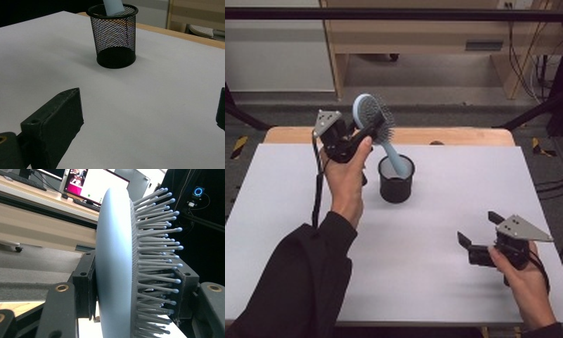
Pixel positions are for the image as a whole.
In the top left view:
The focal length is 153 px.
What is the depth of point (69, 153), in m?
0.169
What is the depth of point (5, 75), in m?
0.282
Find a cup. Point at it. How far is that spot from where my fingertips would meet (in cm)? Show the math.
Where the fingertips would meet: at (148, 93), depth ~ 11.2 cm
Cup: at (114, 34), depth ~ 25.7 cm
Forward = object depth - fingertip depth = 25.7 - 11.2 = 14.5 cm
Right of the fingertips ~ -4.4 cm
Down from the fingertips ~ -9.0 cm
Straight-line distance = sqrt(forward**2 + right**2 + down**2) = sqrt(14.5**2 + (-4.4)**2 + (-9.0)**2) = 17.6 cm
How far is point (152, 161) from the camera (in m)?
0.162
